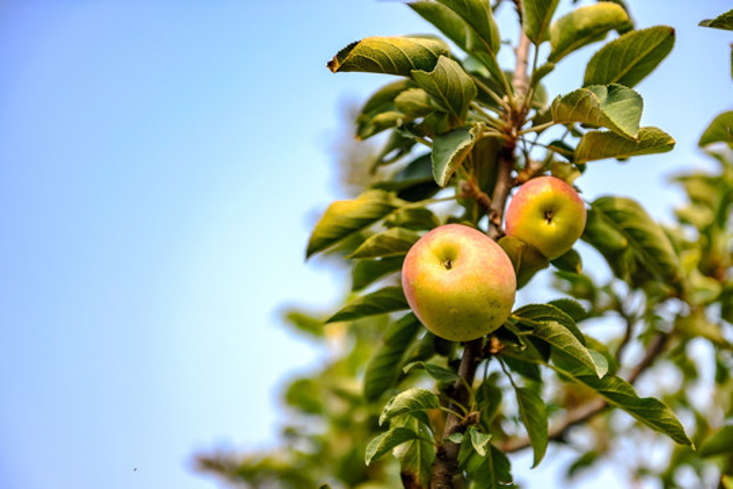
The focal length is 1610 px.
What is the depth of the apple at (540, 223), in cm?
109.3
